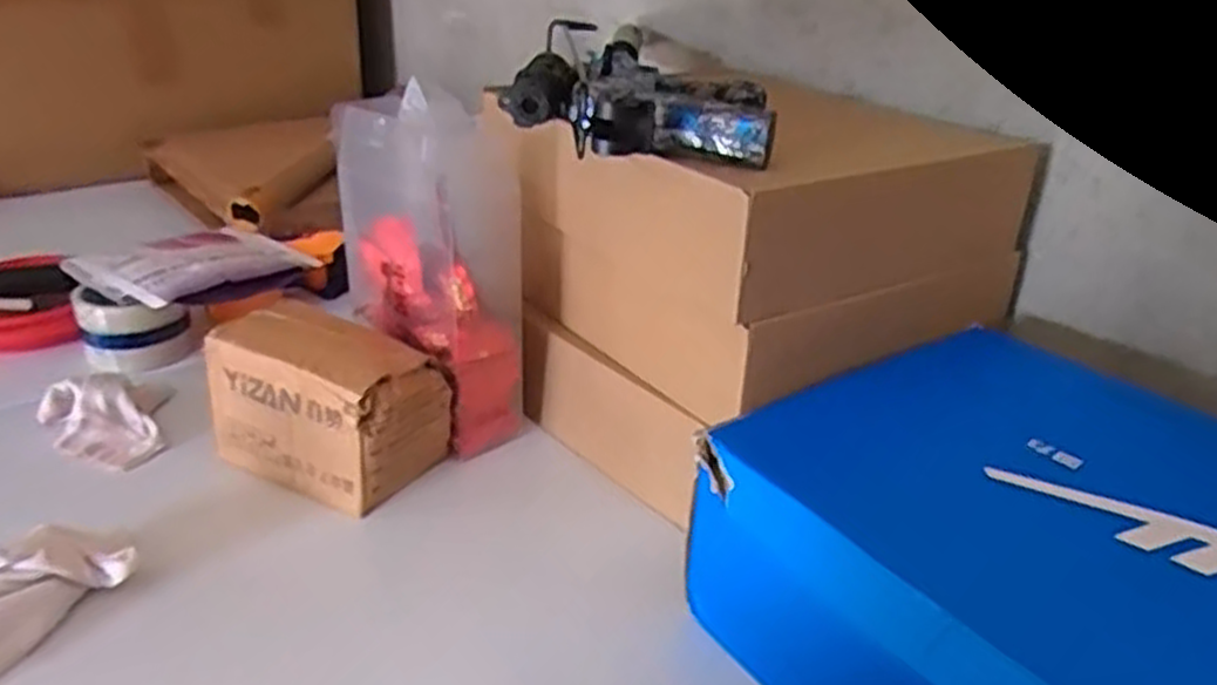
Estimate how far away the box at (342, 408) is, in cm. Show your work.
Opposite edges: (202, 348), (447, 455)
True span ≈ 18.9 cm
Span in pixels = √((447 - 202)² + (455 - 348)²) = 267 px
Focal length ≈ 930 px
Distance = focal length × true span / span in pixels = 930 × 18.9 / 267 = 65.8 cm
